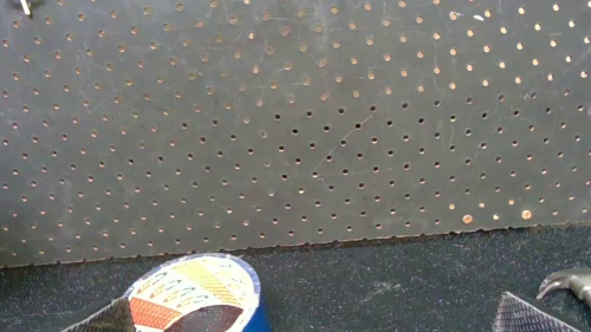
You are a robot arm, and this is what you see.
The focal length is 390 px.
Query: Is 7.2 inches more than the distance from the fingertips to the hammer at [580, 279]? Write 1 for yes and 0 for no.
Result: 0
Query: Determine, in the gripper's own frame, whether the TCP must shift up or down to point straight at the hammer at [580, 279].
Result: down
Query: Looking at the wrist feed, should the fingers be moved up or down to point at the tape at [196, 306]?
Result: down
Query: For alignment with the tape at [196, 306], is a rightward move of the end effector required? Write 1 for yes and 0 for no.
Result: 0
